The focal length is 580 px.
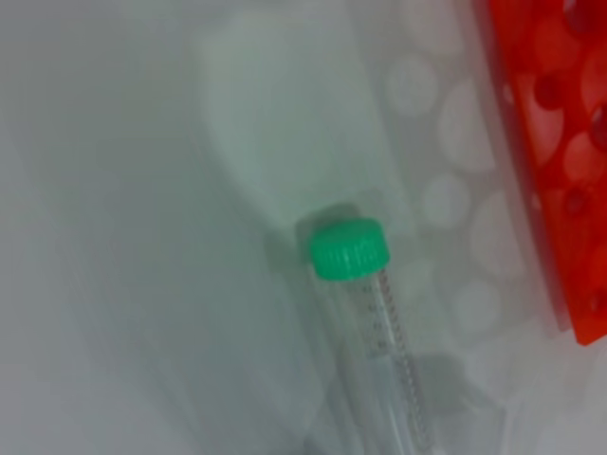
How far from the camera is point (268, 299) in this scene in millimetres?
168

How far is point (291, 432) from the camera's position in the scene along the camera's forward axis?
0.178 meters

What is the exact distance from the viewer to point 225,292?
0.164 meters

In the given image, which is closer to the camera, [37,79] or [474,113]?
[37,79]

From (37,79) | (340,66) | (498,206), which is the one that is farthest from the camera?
(498,206)

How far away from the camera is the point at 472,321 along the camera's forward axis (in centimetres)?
19.1

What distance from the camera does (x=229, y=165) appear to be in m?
0.158

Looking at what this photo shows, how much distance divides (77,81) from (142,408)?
0.293ft

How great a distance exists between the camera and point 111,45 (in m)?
0.144

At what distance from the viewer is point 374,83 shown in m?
0.167

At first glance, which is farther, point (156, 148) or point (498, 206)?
point (498, 206)

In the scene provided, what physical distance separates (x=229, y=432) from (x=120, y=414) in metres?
0.032

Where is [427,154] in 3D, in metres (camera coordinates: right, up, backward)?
(0.039, 0.023, -0.176)

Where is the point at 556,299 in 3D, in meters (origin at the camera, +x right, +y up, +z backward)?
(0.089, -0.024, -0.200)

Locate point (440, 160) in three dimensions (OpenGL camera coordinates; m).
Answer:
(0.044, 0.021, -0.177)

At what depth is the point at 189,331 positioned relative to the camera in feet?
0.534

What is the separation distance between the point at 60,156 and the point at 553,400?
18.1 cm

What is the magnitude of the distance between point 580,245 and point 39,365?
165mm

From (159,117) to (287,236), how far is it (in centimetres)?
4.8

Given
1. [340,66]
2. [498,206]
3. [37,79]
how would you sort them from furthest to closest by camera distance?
[498,206], [340,66], [37,79]

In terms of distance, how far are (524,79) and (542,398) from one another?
0.111 metres

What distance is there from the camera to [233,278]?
16.4cm
